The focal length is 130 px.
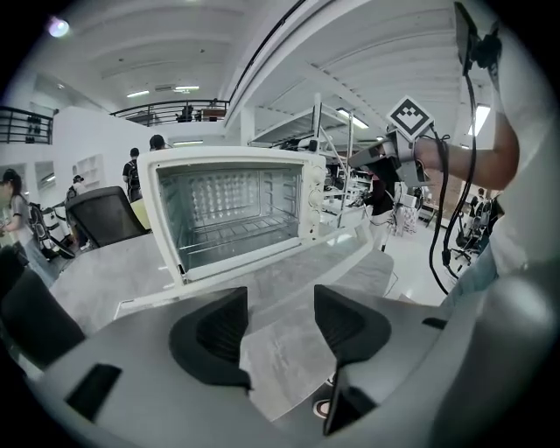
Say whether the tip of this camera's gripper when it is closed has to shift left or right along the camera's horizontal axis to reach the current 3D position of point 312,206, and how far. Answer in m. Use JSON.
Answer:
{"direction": "right", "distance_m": 0.088}

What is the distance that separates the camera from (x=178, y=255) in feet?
0.720

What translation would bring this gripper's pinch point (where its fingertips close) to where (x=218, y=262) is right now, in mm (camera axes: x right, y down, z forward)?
(-148, 34, 170)

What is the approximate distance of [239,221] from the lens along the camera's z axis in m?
0.498

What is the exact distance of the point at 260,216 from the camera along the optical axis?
535 millimetres

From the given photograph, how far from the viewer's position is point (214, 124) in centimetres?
381.2

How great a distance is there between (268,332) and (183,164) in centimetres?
30.3

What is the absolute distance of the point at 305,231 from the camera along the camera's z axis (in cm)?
40.3

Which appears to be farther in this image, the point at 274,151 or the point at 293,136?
the point at 293,136

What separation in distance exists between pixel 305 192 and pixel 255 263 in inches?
9.00

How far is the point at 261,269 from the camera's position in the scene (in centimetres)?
31.2

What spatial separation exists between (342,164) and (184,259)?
1610mm

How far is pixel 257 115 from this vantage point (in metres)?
3.071

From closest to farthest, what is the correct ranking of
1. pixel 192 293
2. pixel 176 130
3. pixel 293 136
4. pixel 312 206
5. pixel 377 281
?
1. pixel 192 293
2. pixel 377 281
3. pixel 312 206
4. pixel 293 136
5. pixel 176 130

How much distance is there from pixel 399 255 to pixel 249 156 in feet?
9.584

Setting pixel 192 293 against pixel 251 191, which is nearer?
pixel 192 293

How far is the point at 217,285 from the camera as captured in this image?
0.257 meters

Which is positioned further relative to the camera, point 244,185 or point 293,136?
point 293,136

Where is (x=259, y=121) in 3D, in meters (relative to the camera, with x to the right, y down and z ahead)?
(-0.626, -3.198, 3.492)

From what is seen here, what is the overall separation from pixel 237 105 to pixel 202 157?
12.112 feet

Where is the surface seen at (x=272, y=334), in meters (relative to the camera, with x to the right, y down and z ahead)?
(-0.011, 0.177, 0.175)

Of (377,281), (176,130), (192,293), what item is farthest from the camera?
(176,130)

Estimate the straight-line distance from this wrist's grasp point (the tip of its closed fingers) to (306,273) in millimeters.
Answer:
216

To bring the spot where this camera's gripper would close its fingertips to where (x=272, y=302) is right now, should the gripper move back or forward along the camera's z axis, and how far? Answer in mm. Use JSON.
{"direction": "forward", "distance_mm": 122}

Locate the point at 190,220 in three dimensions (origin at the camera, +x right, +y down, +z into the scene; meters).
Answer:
(-0.321, -0.010, 0.425)

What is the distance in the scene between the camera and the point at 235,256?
11.91 inches

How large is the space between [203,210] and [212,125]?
5.253 m
